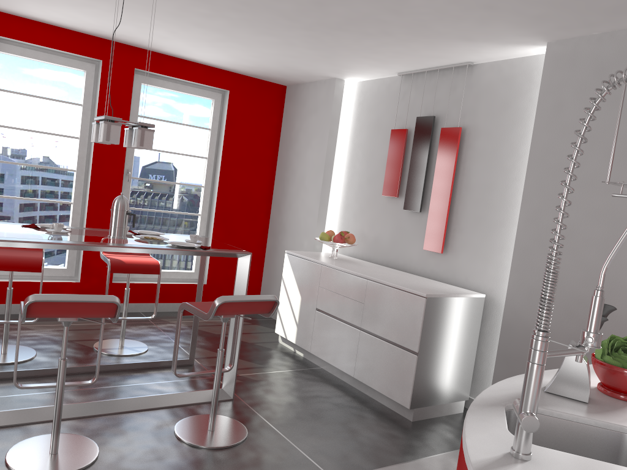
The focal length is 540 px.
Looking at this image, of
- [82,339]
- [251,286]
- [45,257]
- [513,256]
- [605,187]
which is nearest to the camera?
[605,187]

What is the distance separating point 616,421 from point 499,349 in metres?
2.03

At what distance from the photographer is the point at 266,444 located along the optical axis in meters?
3.07

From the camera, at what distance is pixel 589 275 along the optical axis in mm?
3169

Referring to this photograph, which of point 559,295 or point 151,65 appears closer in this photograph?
point 559,295

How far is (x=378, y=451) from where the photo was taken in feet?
10.4

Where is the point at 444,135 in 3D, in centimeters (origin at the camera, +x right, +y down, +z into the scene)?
(105, -80, 436)

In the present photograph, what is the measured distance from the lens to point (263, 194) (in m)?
6.18

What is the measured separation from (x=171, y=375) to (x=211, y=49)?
9.41 ft

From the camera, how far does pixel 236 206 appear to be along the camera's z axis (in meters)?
6.02

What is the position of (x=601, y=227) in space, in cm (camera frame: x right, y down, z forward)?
(166, -4, 313)

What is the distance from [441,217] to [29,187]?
3686mm

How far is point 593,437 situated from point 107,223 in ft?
15.3

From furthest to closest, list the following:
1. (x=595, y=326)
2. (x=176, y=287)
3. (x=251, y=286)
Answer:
(x=251, y=286)
(x=176, y=287)
(x=595, y=326)

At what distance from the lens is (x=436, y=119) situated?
4519 mm

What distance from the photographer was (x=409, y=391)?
3.64m

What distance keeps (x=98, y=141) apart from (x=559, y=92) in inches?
112

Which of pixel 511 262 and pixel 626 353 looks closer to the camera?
pixel 626 353

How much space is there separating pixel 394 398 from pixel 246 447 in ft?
3.93

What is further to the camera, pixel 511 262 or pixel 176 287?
pixel 176 287

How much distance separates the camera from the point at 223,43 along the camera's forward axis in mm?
4637

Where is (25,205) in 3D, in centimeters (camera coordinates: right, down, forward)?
(-264, -27, 497)

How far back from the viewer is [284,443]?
10.2ft
